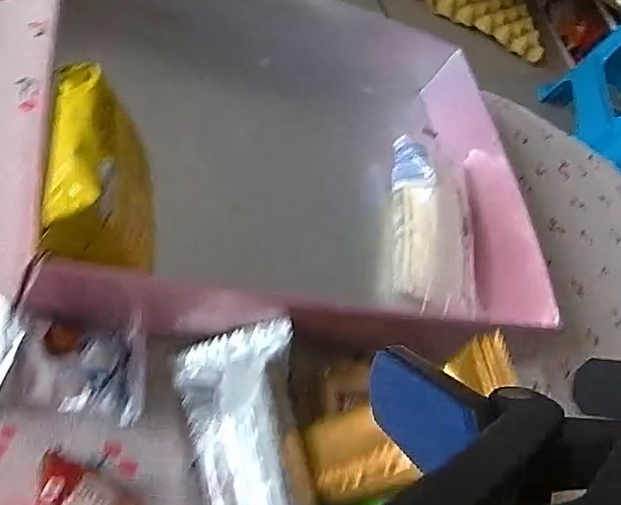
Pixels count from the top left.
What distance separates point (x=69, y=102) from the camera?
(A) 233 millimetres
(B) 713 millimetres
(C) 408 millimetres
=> A
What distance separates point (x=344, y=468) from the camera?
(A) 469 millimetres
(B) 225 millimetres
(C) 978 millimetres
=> B
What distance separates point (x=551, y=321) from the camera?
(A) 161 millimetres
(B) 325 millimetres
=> B
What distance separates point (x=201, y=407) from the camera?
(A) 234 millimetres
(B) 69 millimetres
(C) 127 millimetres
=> A
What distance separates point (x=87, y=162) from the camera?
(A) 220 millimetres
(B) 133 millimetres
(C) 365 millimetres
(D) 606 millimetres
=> A
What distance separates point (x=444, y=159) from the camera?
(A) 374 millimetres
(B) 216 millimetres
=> A
